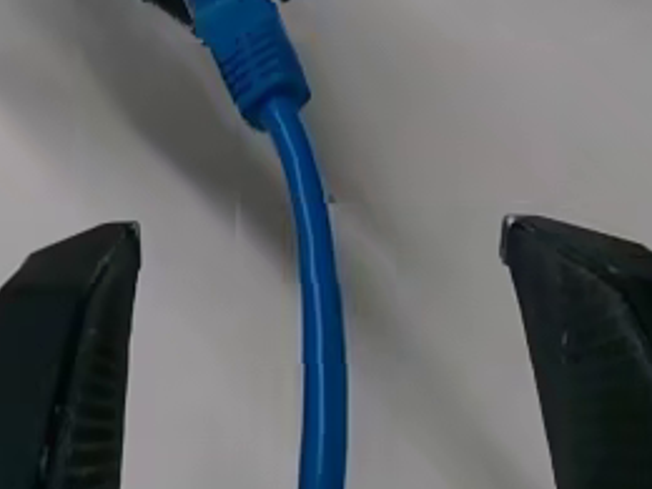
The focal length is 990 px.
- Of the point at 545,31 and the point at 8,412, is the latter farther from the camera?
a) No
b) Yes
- a
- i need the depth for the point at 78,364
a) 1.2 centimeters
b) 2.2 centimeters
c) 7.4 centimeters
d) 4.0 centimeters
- c
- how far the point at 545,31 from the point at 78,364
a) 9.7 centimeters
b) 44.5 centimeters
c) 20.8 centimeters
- c
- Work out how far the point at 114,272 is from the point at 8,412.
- 2.3 centimeters
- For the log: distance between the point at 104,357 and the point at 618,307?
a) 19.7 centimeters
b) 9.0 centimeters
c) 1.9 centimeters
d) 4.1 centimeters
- d
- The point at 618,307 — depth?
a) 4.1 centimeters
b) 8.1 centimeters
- b
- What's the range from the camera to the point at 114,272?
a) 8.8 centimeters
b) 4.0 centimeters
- a
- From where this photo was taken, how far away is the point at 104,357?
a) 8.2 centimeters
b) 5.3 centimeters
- a
